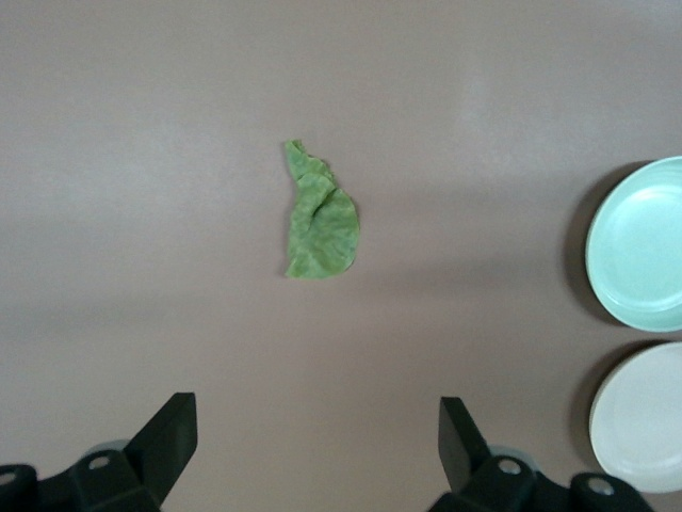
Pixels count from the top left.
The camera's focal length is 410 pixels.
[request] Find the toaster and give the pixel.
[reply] not in view
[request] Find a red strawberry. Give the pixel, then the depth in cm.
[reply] not in this picture
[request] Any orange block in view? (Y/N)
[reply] N
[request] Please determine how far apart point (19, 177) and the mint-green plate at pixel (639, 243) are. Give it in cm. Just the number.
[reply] 68.2
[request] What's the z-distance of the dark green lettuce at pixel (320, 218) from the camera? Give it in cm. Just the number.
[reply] 44.0
